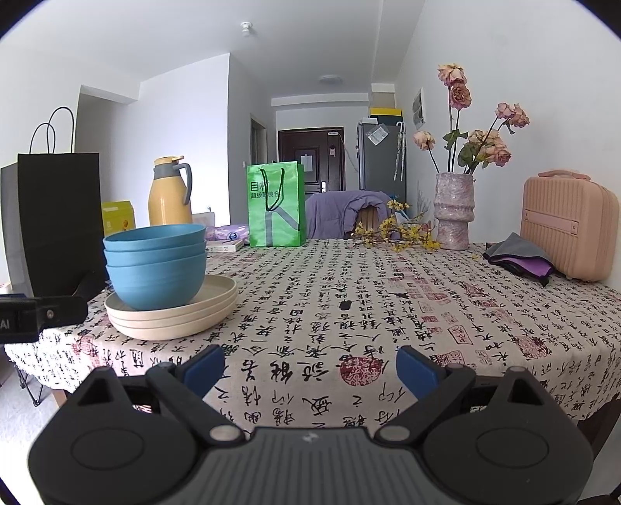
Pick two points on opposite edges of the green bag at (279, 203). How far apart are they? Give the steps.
Real size ≈ 18.9 cm
Endpoints: (248, 205), (304, 203)
Apparent size = √((304 - 248)² + (205 - 203)²) = 56 px
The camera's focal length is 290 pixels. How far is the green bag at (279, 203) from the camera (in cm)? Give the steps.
Depth = focal length × real size / apparent size = 290 × 18.9 / 56 = 97.9 cm
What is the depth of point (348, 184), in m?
5.113
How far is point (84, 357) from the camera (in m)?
0.321
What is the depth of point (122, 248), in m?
0.290
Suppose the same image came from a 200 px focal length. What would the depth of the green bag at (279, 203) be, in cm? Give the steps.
Depth = focal length × real size / apparent size = 200 × 18.9 / 56 = 67.5 cm
